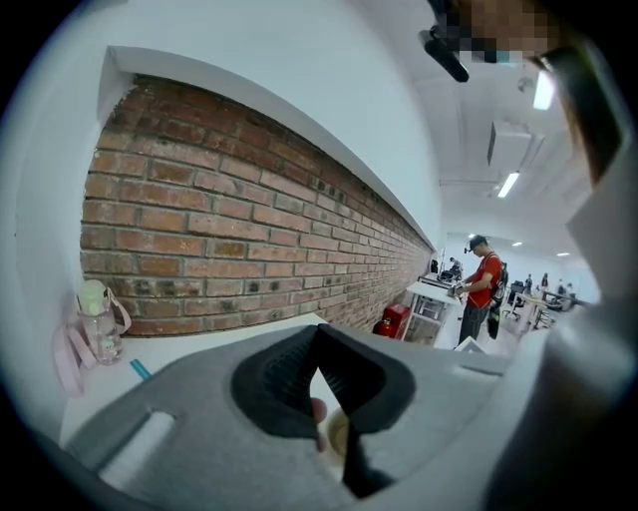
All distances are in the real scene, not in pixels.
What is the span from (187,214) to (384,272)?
1.33m

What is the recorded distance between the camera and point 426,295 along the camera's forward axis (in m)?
1.32

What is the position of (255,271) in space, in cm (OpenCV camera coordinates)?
(-20.1, 6.3, 46.4)

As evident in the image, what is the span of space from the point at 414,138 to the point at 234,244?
1.48 metres

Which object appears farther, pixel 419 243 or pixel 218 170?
pixel 419 243

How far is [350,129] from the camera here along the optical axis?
424 millimetres

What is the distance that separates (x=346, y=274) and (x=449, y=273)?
10.907ft

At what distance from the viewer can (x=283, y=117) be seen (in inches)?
12.96

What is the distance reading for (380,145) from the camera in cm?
57.2

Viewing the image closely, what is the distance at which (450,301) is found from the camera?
1.17 meters

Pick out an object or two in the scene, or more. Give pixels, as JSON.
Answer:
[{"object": "red shirt", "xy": [482, 286]}]

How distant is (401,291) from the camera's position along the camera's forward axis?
72.79 inches

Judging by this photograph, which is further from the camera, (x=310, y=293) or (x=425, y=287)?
(x=425, y=287)

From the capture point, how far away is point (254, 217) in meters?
0.43

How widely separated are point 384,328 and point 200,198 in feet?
5.45

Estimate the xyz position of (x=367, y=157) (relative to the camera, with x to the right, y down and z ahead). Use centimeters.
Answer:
(19.5, -37.5, 51.9)

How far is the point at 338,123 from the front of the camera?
0.38 metres

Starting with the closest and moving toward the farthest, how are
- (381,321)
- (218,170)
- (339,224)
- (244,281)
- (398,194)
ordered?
(218,170), (244,281), (339,224), (398,194), (381,321)
